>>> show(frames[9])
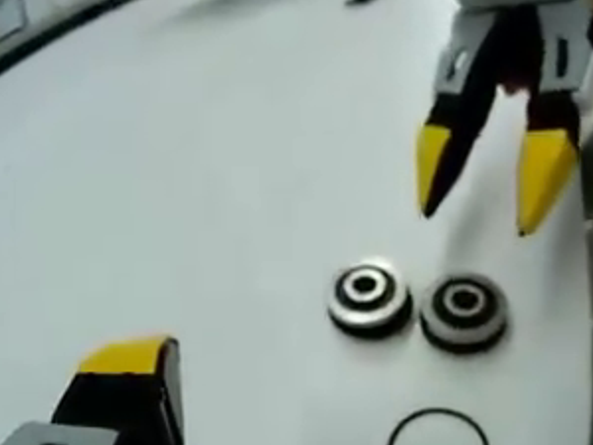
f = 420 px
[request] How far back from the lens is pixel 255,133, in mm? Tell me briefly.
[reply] Roughly 381 millimetres from the viewpoint.
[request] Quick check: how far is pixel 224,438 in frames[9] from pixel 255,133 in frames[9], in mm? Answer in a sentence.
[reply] My estimate is 269 millimetres.
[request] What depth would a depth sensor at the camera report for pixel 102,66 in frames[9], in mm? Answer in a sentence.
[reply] The depth is 651 millimetres.
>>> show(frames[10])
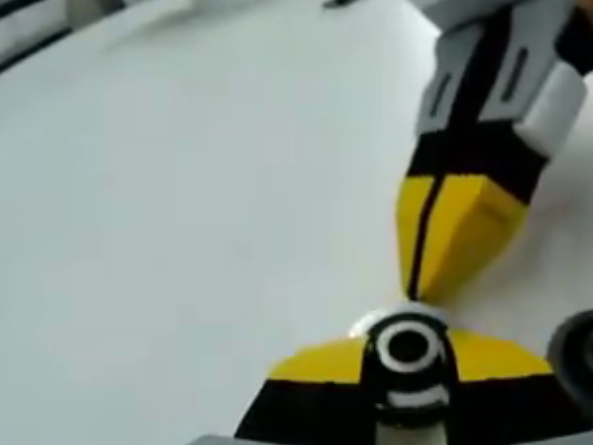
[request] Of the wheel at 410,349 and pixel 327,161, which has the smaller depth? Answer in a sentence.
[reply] That's the wheel at 410,349.
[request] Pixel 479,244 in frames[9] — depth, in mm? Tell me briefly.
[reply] 236 millimetres, roughly.
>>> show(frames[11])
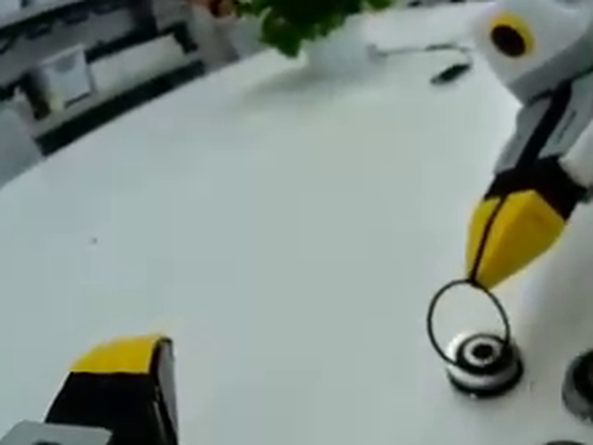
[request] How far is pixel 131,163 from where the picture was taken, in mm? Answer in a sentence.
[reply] I'd estimate 708 millimetres.
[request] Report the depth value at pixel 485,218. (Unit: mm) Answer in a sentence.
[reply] It's roughly 197 millimetres from the lens.
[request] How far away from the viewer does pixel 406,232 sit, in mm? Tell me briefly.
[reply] Around 350 millimetres.
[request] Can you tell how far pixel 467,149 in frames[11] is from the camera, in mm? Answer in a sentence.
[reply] It's 442 millimetres away.
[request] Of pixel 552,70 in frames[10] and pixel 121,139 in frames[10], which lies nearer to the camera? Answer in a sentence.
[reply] That would be pixel 552,70 in frames[10].
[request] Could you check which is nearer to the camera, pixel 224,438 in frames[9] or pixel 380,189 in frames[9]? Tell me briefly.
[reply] Going with pixel 224,438 in frames[9].
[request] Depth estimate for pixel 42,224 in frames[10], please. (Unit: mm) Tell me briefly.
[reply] Looks like 261 millimetres.
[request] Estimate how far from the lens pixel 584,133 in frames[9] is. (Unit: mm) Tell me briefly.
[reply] Close to 293 millimetres.
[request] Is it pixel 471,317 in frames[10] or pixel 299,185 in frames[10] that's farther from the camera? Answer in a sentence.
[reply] Pixel 299,185 in frames[10] is deeper.
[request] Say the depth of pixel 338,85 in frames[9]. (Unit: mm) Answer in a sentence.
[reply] The depth is 422 millimetres.
